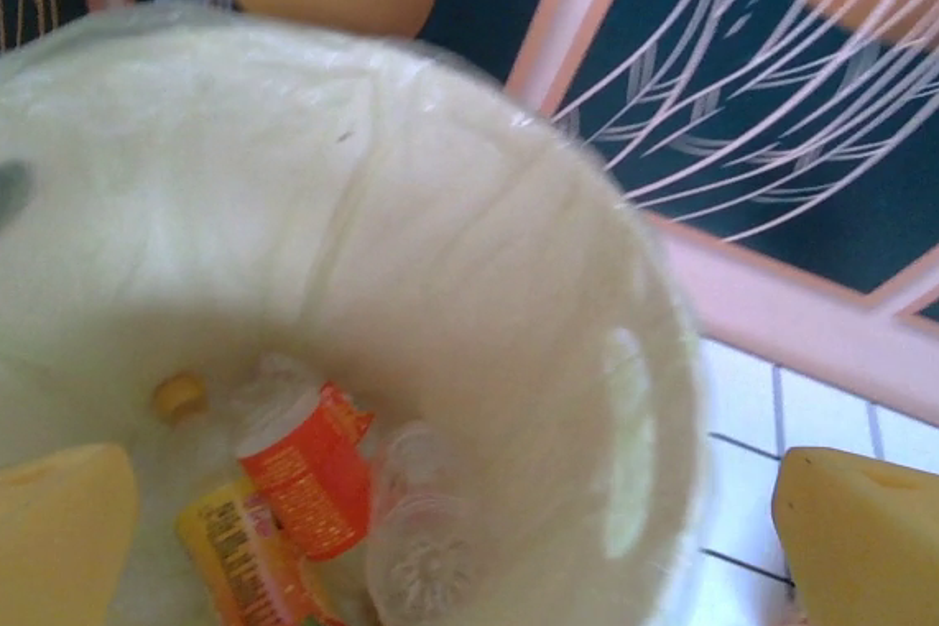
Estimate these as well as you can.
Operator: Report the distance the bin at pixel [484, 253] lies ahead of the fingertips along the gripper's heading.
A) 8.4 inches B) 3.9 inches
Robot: A)
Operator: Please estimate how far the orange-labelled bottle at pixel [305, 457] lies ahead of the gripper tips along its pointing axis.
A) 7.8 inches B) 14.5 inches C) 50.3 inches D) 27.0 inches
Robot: A)
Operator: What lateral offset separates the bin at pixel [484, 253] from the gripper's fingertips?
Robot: right: 0.6 inches
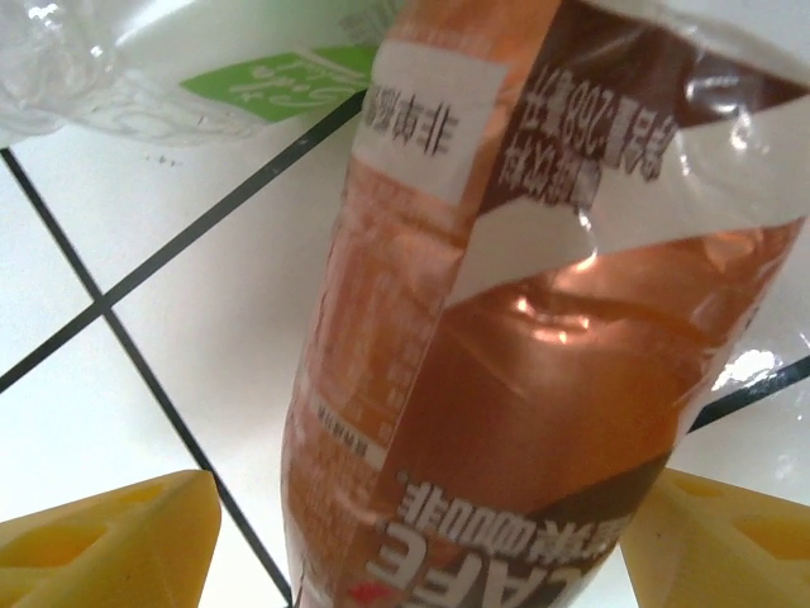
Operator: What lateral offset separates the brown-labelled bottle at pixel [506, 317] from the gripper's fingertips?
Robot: right: 0.4 inches
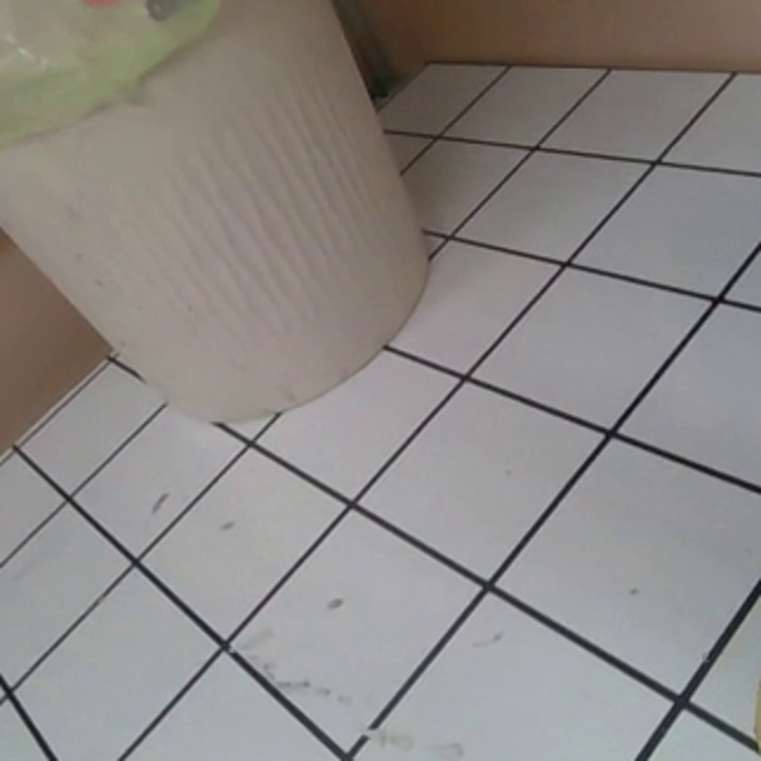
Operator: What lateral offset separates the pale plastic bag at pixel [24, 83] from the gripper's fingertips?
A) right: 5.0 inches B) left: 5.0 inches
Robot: B)
